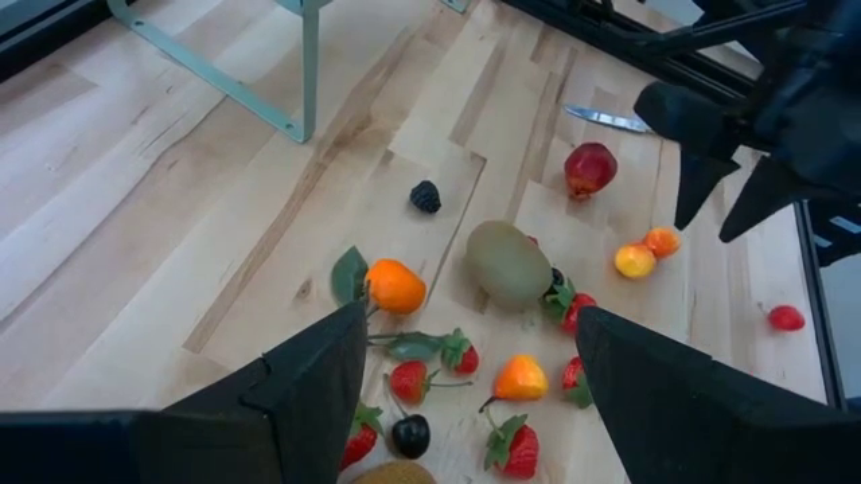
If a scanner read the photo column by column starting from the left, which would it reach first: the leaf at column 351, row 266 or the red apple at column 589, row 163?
The leaf.

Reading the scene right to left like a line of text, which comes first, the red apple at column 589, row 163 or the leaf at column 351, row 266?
The red apple.

